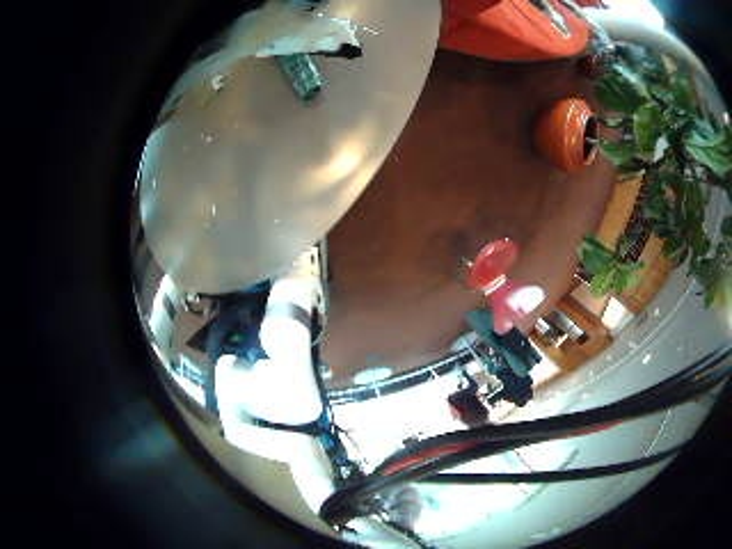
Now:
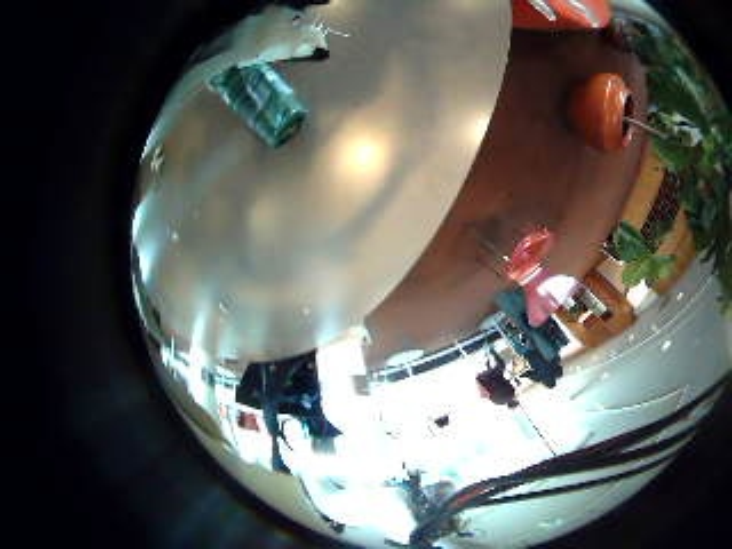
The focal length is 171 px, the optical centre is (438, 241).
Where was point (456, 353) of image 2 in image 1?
[426, 374]
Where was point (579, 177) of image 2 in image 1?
[546, 199]
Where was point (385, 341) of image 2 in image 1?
[352, 356]
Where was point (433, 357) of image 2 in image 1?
[402, 378]
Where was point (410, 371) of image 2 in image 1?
[378, 392]
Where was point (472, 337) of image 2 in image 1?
[443, 359]
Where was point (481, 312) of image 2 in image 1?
[452, 331]
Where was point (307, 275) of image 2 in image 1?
[287, 185]
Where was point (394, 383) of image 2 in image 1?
[360, 401]
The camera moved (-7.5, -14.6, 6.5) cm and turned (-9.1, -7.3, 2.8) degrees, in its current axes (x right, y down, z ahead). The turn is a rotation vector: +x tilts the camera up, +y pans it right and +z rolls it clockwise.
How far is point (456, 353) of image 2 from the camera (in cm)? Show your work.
Same point in image 1: (426, 374)
Lens distortion: too large to triangulate
Depth ~ 285.7 cm
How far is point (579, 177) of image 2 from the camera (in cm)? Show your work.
Same point in image 1: (546, 199)
Lens distortion: too large to triangulate
Depth ~ 154.8 cm
